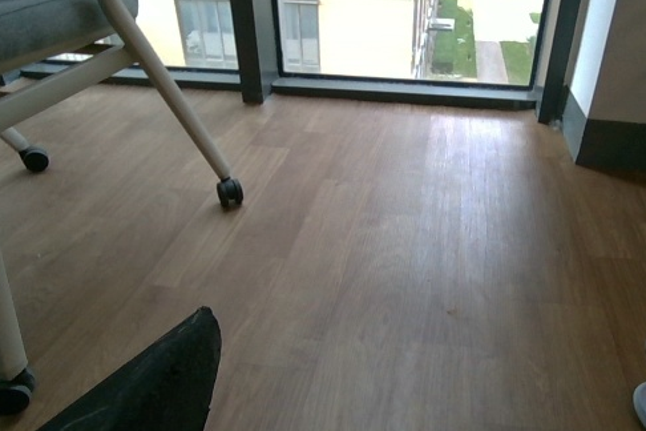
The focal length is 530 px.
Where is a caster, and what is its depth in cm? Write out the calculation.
Position in the image: (8, 397)
Edge pixels: (6, 380), (15, 413)
Size in the image = √((15 − 6)² + (413 − 380)²) = 34 px
Real size ≈ 4.3 cm
Distance from the camera = focal length × real size / size in the image = 530 × 4.3 / 34 = 67.0 cm
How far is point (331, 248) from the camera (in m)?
0.929
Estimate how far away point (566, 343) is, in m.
0.745
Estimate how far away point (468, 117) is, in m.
1.427
